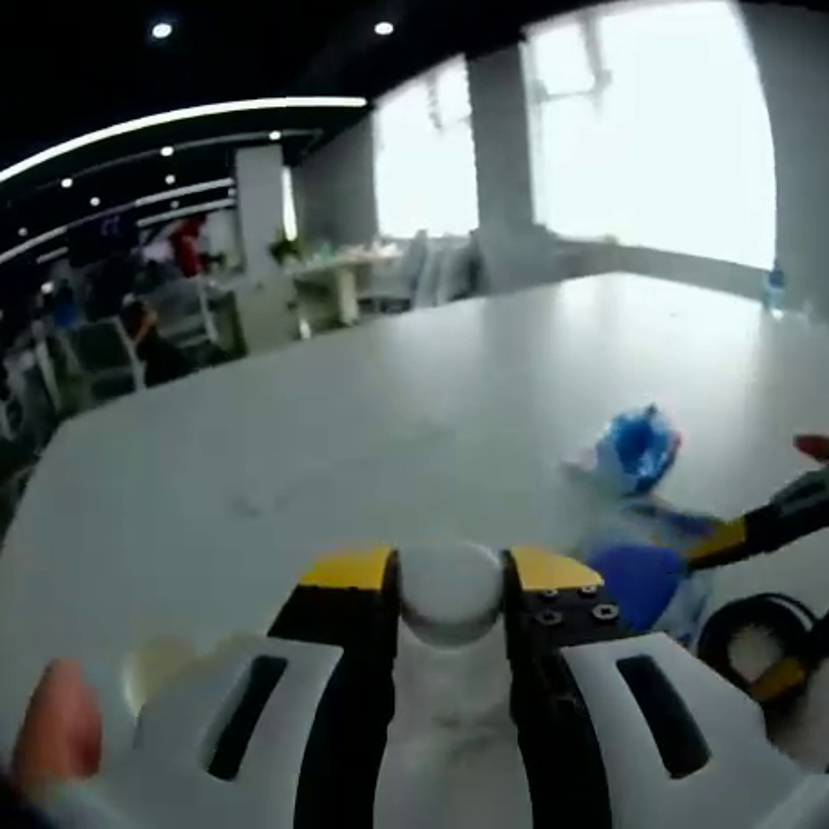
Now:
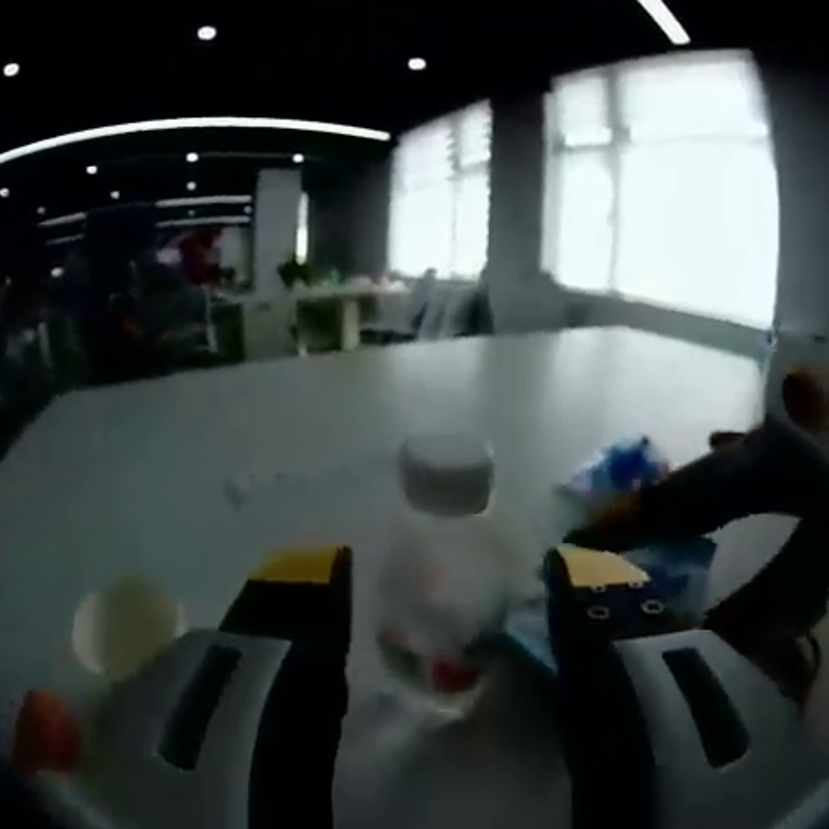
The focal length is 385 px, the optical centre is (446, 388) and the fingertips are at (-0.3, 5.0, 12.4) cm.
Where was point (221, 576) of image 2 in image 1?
[252, 594]
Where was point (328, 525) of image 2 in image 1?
[350, 525]
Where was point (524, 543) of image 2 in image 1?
[536, 529]
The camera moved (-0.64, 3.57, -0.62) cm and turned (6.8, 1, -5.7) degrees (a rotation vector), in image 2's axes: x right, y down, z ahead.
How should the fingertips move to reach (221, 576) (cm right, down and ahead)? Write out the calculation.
Same point in image 1: (252, 594)
Lens distortion: noticeable, but triangulation still works here
With the camera's turn undone = (252, 594) rotated by (-6.8, -1, 5.7) degrees = (205, 636)
Disparity in y = 636 − 576 = 60 px
Pixels from centre = 636 − 388 = 248 px
Depth = (focal length × move down − pixels from centre × move ahead) / disparity = (385 × 3.57 − 248 × (-0.62)) / 60 = (1374.45 − (-153.76)) / 60 = 1528.21 / 60 = 25.5 cm
Right of the camera ≈ -18.9 cm
Down from the camera ≈ 15.8 cm
Offset = (right, down, depth) − fingertips = (-18.9, 15.8, 25.5) − (-0.3, 5.0, 12.4) = (-18.6, 10.8, 13.1) cm
If I closed now, would that point be between the fingertips? no
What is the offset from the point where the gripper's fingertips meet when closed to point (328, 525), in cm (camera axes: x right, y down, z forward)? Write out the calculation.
Same point in image 1: (350, 525)
Lens distortion: small
With the camera's turn undone = (350, 525) rotated by (-6.8, -1, 5.7) degrees = (322, 568)
Disparity in y = 568 − 525 = 43 px
Pixels from centre = 568 − 388 = 180 px
Depth = (focal length × move down − pixels from centre × move ahead) / disparity = (385 × 3.57 − 180 × (-0.62)) / 43 = (1374.45 − (-111.6)) / 43 = 1486.05 / 43 = 34.6 cm
Right of the camera ≈ -11.5 cm
Down from the camera ≈ 13.4 cm
Offset = (right, down, depth) − fingertips = (-11.5, 13.4, 34.6) − (-0.3, 5.0, 12.4) = (-11.2, 8.4, 22.2) cm
If I closed now, would that point be between the fingertips? no
